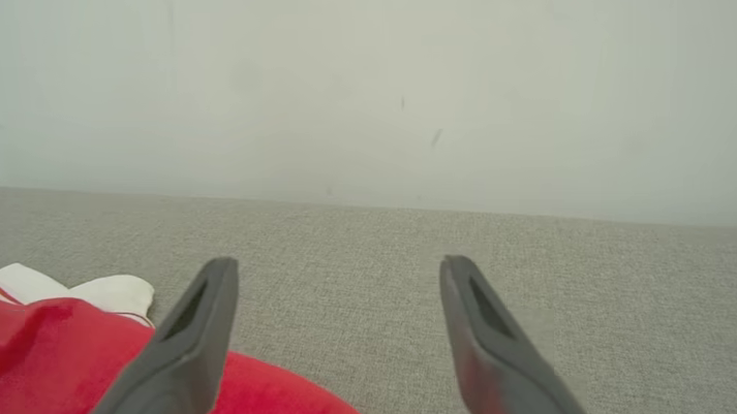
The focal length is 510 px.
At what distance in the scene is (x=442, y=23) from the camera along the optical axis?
0.44 metres

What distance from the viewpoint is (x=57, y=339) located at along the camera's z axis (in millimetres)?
205

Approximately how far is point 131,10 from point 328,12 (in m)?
0.20

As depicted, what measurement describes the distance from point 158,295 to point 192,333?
0.23 meters

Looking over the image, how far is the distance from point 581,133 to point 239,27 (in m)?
0.33

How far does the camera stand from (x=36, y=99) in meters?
0.58

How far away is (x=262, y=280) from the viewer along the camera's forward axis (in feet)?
0.98

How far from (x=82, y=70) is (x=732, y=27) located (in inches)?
24.06

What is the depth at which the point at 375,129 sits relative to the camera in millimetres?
500

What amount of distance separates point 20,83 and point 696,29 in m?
0.68

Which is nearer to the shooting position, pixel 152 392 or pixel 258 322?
pixel 152 392

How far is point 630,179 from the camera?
467 mm

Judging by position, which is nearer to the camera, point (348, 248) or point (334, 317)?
point (334, 317)

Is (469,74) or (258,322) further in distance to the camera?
(469,74)

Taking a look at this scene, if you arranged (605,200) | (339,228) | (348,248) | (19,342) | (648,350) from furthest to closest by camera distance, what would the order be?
(605,200), (339,228), (348,248), (648,350), (19,342)

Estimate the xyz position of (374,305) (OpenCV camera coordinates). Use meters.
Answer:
(0.003, 0.053, 0.274)

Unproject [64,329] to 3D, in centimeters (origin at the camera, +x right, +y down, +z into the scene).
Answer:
(-12.8, 5.2, 20.7)

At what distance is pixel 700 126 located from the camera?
431 millimetres

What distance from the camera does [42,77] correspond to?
22.06 inches

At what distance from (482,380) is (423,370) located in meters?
0.16

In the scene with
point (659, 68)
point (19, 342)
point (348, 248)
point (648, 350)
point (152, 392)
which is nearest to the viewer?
point (152, 392)

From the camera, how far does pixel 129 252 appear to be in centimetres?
33.3

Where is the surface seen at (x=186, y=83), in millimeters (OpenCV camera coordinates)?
(-189, -129, 522)
